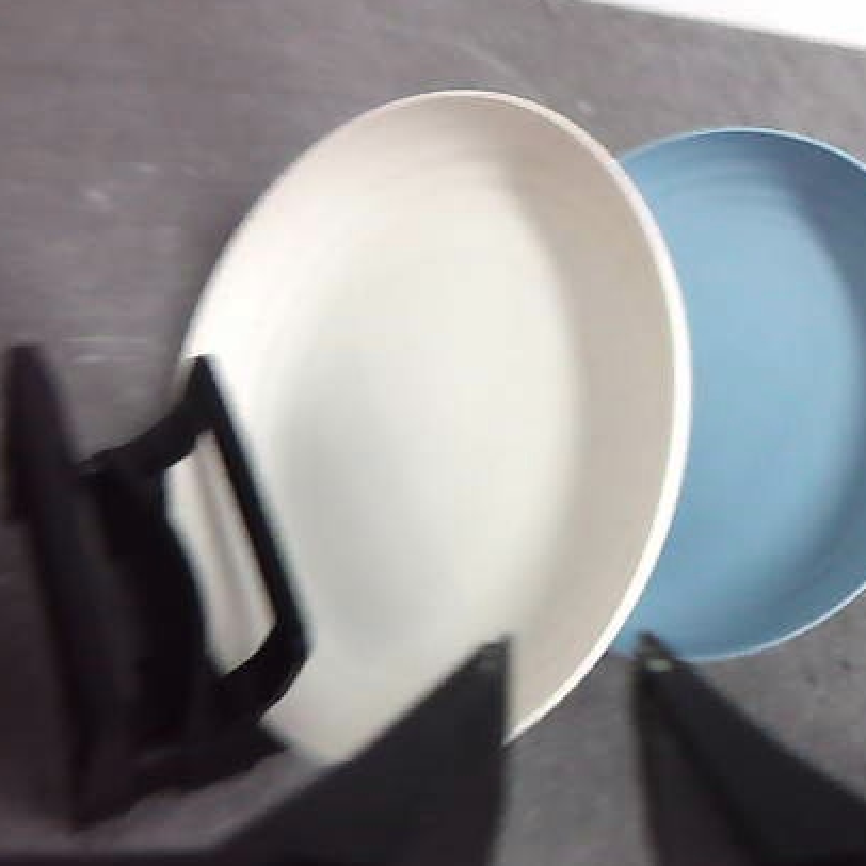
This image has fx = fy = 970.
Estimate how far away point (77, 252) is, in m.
0.41
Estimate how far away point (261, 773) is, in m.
0.32
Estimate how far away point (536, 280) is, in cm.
29.5
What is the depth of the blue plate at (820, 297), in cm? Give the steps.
Physical size ≈ 18.2 cm
Edges: (789, 635), (793, 138)
Apparent size = √((793 - 789)² + (635 - 138)²) = 497 px
Distance = focal length × physical size / apparent size = 970 × 18.2 / 497 = 35.5 cm
